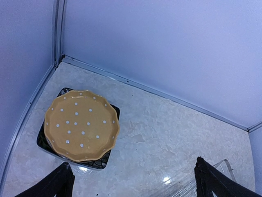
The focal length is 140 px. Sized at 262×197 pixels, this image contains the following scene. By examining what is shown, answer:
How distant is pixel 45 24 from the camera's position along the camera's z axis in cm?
33.2

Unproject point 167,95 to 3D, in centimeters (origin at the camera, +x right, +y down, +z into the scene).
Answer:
(14.8, -1.3, 58.6)

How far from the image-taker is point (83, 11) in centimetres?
36.2

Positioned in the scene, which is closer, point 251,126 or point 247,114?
point 247,114

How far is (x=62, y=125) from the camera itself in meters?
0.333

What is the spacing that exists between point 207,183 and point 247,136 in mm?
928

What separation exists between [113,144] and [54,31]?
0.392m

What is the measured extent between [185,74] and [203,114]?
9.13 inches

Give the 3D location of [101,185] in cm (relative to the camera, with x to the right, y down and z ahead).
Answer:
(-7.8, 22.2, 32.2)

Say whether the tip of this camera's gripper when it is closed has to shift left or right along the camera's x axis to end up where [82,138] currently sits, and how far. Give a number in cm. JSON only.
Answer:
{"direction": "left", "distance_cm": 12.3}

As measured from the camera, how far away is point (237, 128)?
2.218ft

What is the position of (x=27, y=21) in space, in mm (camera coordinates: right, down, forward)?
(-242, -180, 242)

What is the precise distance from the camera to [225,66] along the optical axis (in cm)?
43.7

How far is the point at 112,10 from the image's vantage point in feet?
1.158

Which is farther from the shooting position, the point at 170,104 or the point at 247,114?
the point at 247,114

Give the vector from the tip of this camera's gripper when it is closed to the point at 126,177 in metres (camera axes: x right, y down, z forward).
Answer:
(-0.014, 0.165, 0.263)

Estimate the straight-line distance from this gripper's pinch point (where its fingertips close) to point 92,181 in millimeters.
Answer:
294

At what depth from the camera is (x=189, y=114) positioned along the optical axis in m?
0.572

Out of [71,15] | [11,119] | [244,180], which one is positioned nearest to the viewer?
[11,119]

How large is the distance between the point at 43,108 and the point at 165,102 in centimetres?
43.3

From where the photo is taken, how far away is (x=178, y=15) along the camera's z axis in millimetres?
339

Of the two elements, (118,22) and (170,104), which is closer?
(118,22)

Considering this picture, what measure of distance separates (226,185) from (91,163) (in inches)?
12.84

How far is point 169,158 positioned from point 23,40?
21.27 inches

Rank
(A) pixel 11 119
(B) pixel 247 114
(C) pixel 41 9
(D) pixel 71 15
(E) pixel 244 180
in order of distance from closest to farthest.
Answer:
1. (C) pixel 41 9
2. (A) pixel 11 119
3. (D) pixel 71 15
4. (E) pixel 244 180
5. (B) pixel 247 114

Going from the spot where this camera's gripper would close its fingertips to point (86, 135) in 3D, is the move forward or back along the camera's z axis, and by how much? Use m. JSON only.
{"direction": "forward", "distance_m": 0.250}

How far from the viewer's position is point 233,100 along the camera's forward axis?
0.571 metres
